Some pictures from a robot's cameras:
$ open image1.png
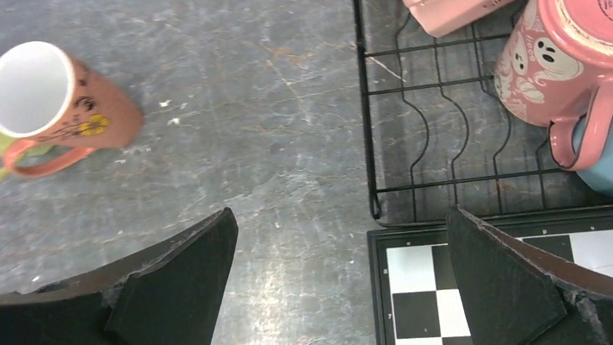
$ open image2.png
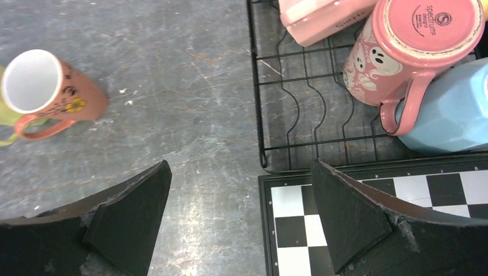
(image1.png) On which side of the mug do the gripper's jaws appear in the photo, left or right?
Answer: left
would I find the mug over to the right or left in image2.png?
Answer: right
